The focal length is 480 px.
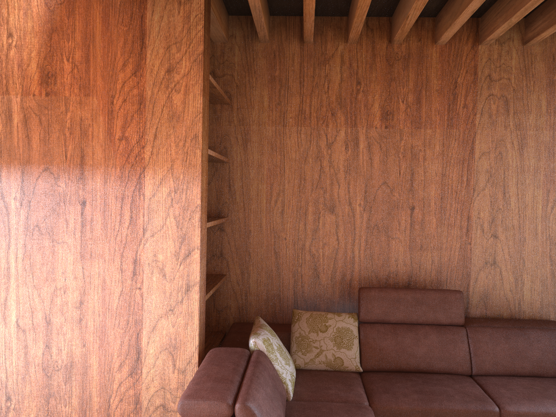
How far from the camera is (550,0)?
273cm

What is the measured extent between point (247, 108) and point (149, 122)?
3.11ft

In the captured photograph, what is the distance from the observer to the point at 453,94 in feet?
10.1

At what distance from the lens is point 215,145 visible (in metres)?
3.15

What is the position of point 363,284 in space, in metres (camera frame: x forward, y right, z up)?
(3.14, 0.51, -0.48)

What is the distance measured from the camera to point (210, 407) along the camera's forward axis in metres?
1.77

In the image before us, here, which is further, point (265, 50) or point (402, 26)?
point (265, 50)

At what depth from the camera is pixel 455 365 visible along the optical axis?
9.02ft

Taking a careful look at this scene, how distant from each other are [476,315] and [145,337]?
207cm

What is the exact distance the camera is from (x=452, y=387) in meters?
2.54

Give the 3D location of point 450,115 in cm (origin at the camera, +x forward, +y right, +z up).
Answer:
(308, 105, 61)

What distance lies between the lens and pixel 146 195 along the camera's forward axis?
2.32 meters

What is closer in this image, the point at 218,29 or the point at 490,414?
the point at 490,414

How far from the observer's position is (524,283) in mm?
3097

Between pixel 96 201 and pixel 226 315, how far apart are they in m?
1.24

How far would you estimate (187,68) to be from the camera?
229cm

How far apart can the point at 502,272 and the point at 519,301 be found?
216mm

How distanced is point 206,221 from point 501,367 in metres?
1.86

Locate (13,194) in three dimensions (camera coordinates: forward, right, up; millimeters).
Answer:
(2347, -1326, 81)

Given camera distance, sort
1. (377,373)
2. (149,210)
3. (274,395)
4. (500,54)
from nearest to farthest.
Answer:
(274,395) < (149,210) < (377,373) < (500,54)

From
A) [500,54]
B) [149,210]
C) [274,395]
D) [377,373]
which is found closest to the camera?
[274,395]

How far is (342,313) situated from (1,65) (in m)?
2.25

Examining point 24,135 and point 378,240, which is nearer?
point 24,135
